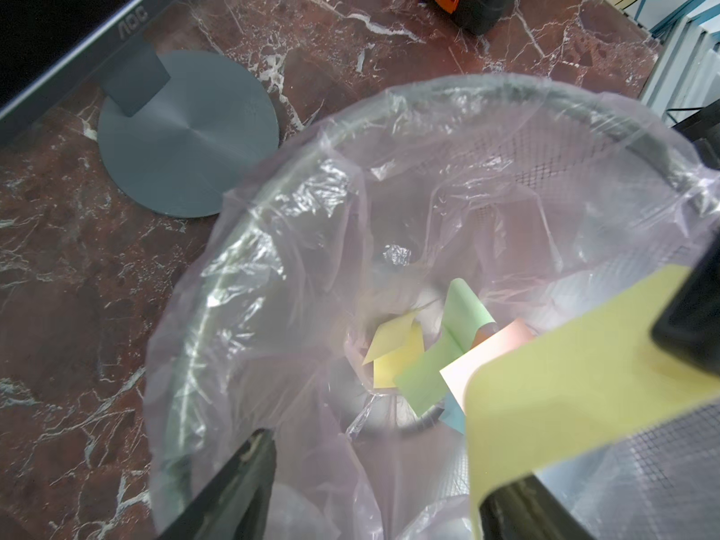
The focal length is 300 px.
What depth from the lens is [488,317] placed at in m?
0.232

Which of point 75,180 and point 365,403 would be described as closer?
point 365,403

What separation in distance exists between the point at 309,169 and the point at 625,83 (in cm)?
61.5

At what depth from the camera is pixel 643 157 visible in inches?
4.83

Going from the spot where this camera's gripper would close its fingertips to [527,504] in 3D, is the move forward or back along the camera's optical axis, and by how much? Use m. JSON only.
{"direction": "back", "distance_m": 0.032}

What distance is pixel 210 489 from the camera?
7.0 centimetres

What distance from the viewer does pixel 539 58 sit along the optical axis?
44.8cm

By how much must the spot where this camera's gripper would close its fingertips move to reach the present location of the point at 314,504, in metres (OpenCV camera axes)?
(-0.023, 0.040, 0.030)

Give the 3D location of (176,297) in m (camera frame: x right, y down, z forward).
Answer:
(-0.058, 0.008, 0.099)

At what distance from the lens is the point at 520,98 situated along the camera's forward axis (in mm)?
118

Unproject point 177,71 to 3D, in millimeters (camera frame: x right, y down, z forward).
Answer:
(-219, -224, 372)

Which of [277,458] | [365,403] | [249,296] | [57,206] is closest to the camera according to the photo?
[249,296]

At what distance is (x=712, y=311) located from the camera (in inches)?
1.80

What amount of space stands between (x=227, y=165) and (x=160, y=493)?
345 millimetres

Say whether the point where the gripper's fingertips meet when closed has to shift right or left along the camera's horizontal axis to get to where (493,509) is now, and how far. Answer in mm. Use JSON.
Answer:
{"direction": "right", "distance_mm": 28}

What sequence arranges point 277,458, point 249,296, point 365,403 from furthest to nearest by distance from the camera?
point 365,403
point 277,458
point 249,296

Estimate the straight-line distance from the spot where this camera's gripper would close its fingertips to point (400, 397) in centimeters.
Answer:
21.8

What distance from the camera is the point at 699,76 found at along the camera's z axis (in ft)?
1.536

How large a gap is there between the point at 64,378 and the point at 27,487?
0.098 meters

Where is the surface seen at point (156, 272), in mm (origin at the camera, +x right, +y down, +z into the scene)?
(-228, 3, 351)

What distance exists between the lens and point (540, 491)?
0.218 feet

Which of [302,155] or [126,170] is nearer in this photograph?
[302,155]

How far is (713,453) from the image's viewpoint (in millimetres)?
130

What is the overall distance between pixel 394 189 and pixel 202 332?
0.096m

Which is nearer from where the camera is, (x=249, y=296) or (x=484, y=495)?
(x=484, y=495)

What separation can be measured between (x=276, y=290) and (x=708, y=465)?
0.205 m

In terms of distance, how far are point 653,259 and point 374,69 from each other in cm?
40.0
